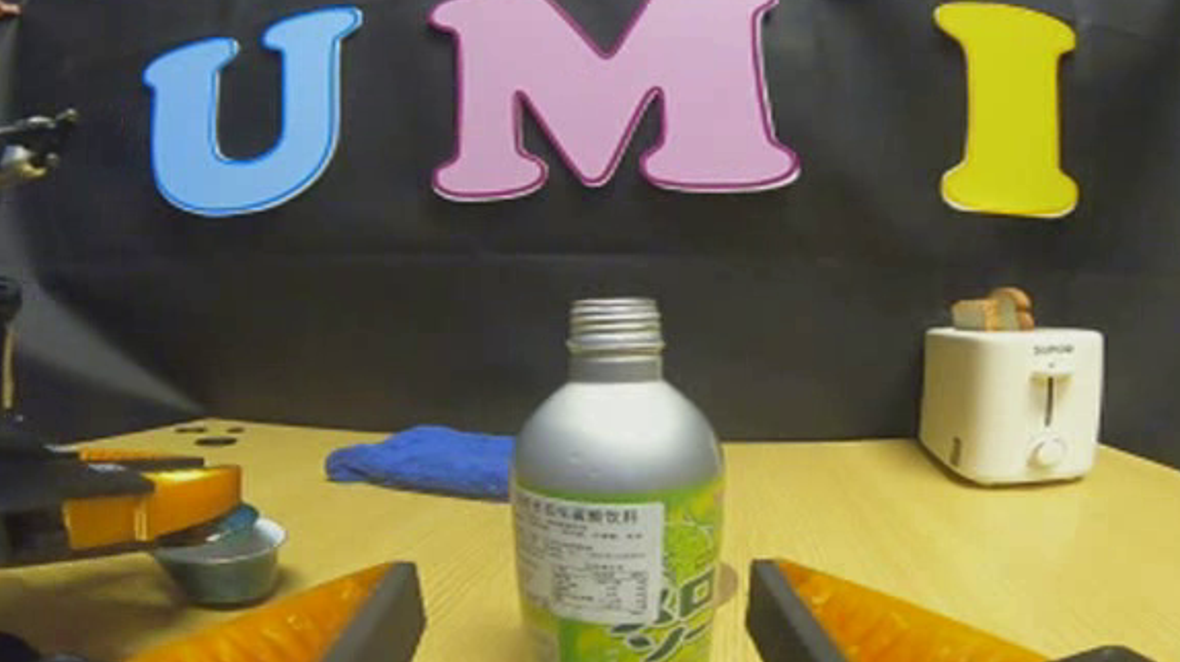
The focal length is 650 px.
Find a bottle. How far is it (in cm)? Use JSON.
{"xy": [613, 463], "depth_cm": 18.3}
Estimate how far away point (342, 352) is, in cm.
75.4
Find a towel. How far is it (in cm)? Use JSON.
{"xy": [430, 457], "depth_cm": 61.3}
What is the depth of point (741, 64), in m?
0.642
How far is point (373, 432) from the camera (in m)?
0.778
